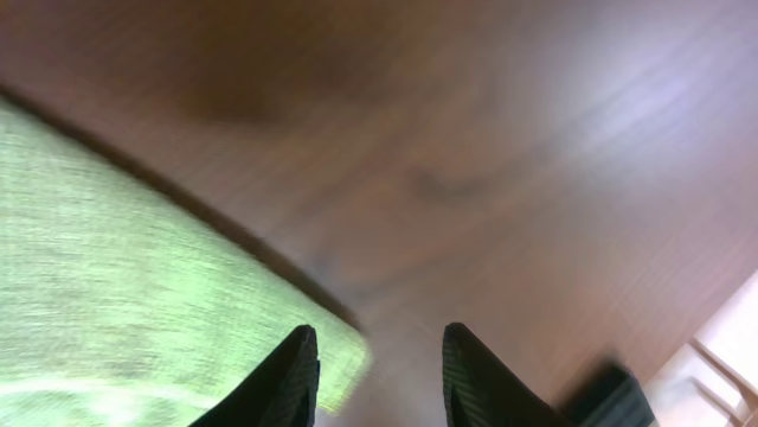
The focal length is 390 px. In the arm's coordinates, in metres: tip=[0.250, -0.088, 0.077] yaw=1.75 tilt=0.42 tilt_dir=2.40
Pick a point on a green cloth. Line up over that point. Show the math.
Green cloth: pixel (146, 313)
Where the gripper would land: (310, 254)
Gap right in the image ≈ -0.070 m
Gap up in the image ≈ -0.021 m
Image right, in the arm's axes = (cos(yaw), sin(yaw)) = (cos(1.75), sin(1.75)) = (-0.178, 0.984)
Image up, in the arm's axes = (-sin(yaw), cos(yaw)) = (-0.984, -0.178)
Move = gap right × image right + gap up × image up = -0.070 × (-0.178, 0.984) + (-0.021) × (-0.984, -0.178) = (0.033, -0.065) m
Goal = tip + move = (0.250, -0.088) + (0.033, -0.065) = (0.283, -0.153) m
Length of the move = √(0.033² + (-0.065)²) = 0.073 m
Lined up before the move (within 0.02 m)? 0.073 ≥ 0.02, so no
